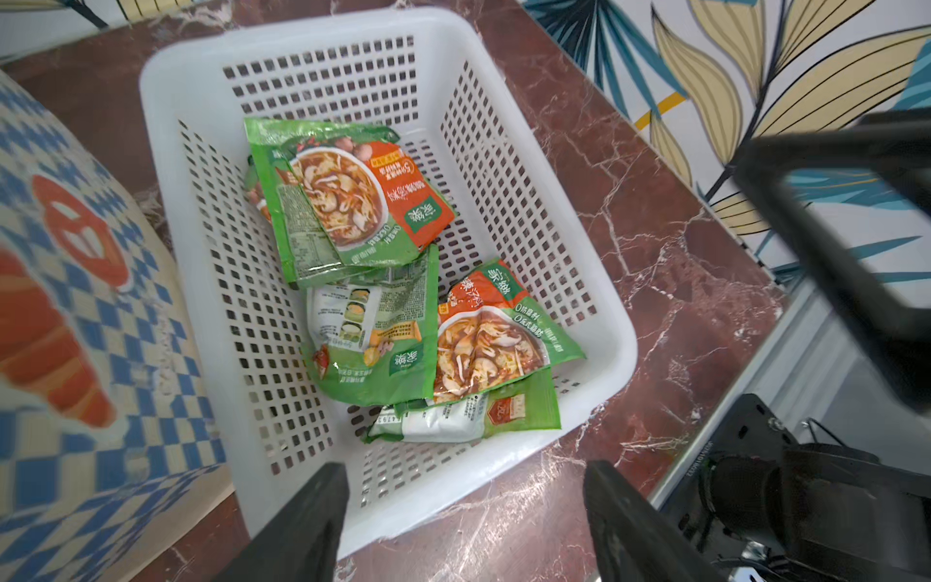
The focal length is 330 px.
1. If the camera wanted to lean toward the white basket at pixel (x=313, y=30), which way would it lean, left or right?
left
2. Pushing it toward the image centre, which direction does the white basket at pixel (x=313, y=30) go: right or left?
right
